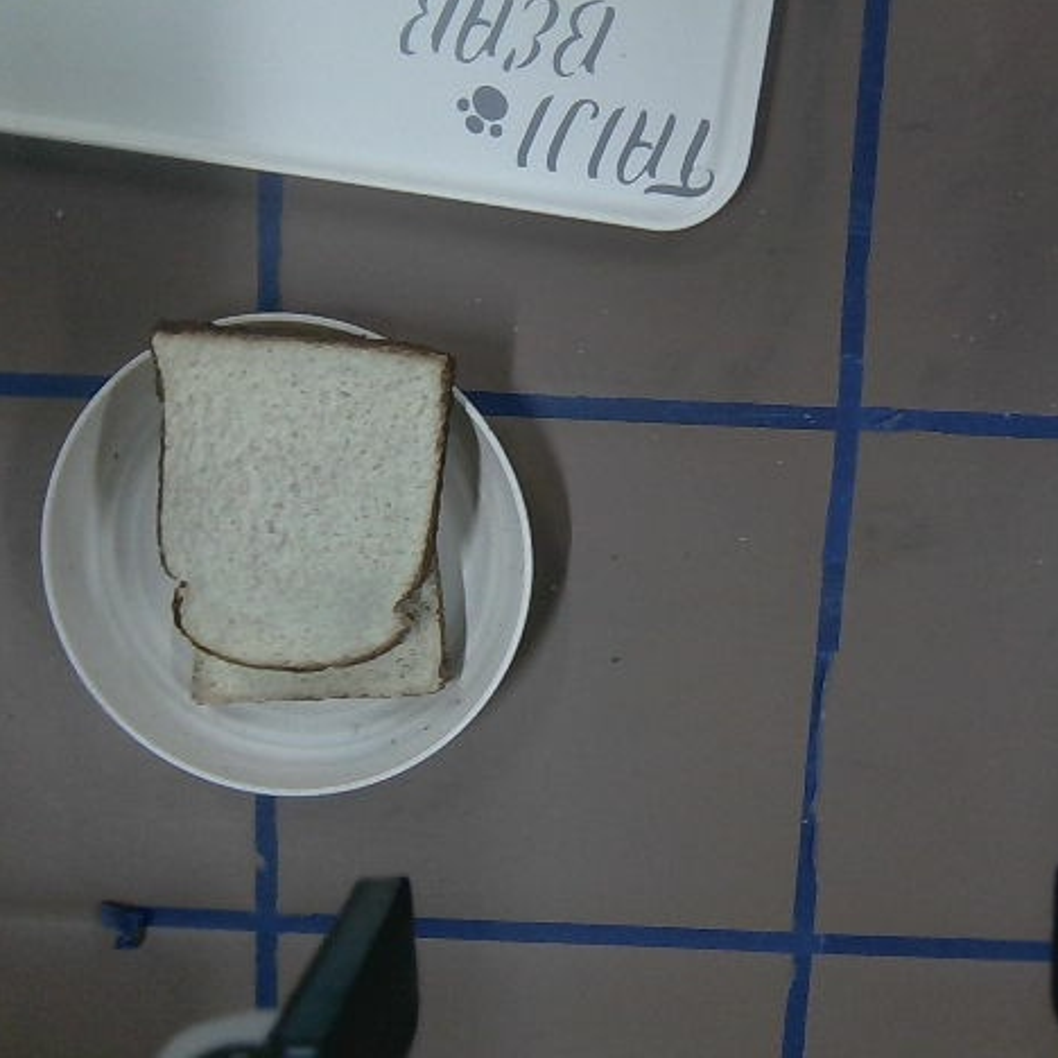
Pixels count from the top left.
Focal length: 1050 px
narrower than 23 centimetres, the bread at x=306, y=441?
Yes.
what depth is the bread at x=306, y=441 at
Around 40.1 centimetres.
